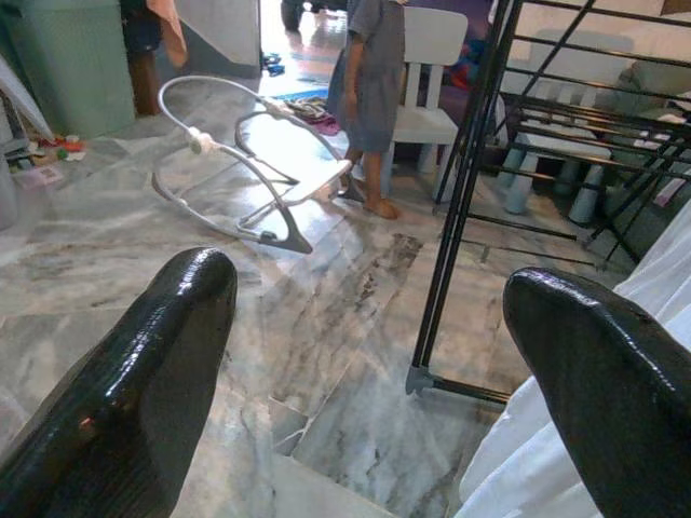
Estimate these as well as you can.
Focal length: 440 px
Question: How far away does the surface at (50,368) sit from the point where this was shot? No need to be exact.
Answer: 92 cm

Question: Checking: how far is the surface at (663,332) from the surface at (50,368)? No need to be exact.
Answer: 111 cm

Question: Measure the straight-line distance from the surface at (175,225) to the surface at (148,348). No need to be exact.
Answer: 142 cm

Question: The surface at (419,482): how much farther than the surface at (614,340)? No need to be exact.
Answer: 76 cm

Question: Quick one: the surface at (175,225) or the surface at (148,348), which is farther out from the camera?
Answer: the surface at (175,225)

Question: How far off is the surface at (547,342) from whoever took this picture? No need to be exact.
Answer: 9 cm

